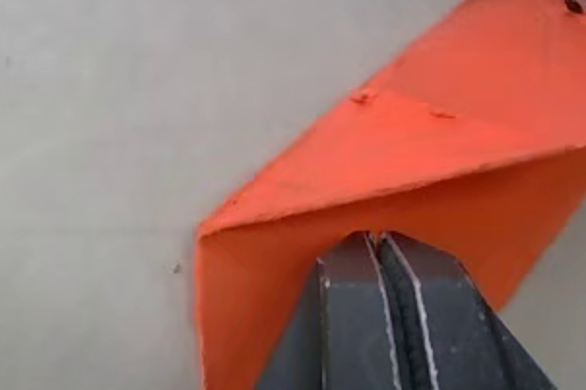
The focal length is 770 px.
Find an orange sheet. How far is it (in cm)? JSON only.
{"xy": [474, 144], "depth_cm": 11.7}
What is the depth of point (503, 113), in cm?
12.3
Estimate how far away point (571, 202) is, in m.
0.122
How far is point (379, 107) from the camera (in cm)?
12.8
